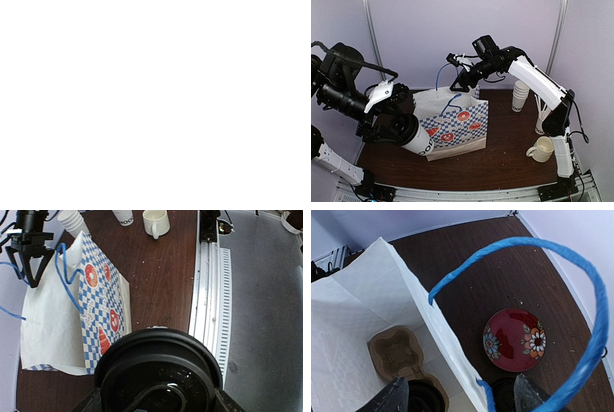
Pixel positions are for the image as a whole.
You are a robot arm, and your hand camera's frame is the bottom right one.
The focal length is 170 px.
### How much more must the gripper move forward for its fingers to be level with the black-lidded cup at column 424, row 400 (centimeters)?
Around 7.7cm forward.

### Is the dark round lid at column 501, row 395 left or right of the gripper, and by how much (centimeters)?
From here, 7.7cm right.

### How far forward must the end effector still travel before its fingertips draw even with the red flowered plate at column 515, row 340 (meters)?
Around 0.244m forward.

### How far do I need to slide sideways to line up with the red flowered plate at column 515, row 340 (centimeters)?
Something like 13.2cm right.

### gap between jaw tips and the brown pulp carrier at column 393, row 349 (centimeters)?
approx 32.1cm

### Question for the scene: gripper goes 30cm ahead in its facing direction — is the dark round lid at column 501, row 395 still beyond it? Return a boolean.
False

